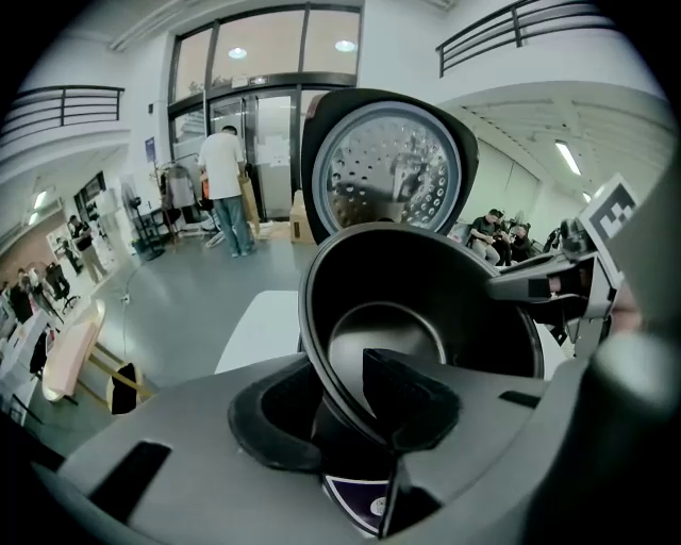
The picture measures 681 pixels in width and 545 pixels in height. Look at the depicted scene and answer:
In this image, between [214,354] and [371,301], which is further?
[214,354]

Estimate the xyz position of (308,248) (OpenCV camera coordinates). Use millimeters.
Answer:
(-481, -343, 2278)

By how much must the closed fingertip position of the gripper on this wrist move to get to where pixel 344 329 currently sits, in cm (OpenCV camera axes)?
(-0.5, 1.2, 6.8)

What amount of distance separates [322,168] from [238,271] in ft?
6.712

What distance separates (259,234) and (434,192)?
2.794m

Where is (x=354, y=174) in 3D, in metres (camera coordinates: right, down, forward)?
(0.018, -0.131, 0.194)

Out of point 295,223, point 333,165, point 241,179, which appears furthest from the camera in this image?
point 295,223

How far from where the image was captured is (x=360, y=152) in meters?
0.176

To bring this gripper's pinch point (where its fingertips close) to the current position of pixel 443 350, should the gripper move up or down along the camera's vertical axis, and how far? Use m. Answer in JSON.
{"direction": "down", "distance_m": 0.043}

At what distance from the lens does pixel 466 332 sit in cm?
15.3

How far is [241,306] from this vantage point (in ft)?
4.667

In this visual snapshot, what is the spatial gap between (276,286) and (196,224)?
2497 millimetres

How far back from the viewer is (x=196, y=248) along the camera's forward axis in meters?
2.151

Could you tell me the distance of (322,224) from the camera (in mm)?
228

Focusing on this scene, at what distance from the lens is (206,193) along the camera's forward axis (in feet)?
6.649

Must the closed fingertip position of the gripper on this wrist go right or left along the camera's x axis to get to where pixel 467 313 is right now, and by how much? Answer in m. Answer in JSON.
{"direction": "right", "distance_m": 0.138}

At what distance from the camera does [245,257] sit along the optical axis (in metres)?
2.037

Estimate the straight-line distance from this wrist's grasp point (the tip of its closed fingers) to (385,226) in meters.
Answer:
0.115

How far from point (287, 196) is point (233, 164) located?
136.4 centimetres

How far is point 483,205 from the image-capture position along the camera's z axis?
289.0cm

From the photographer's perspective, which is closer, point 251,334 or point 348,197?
point 348,197

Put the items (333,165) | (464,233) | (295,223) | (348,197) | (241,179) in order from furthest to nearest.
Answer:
(464,233), (295,223), (241,179), (348,197), (333,165)

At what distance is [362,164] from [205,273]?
237.0cm

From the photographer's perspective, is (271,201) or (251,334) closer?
(251,334)

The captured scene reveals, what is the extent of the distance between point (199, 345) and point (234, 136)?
6.927 ft

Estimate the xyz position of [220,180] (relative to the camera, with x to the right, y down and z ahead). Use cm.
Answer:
(-132.9, -101.5, 138.5)

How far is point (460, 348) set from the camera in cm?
15.3
